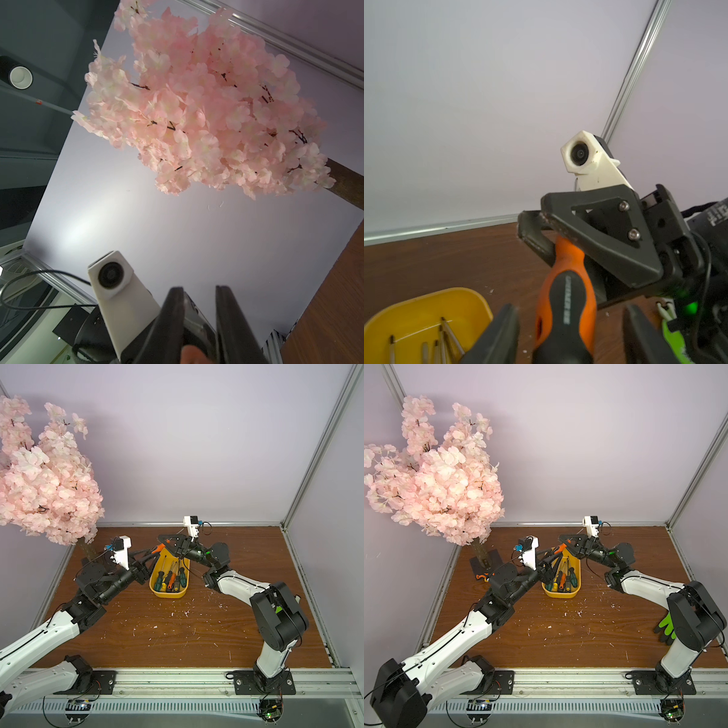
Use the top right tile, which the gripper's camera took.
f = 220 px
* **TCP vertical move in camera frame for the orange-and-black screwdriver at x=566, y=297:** up
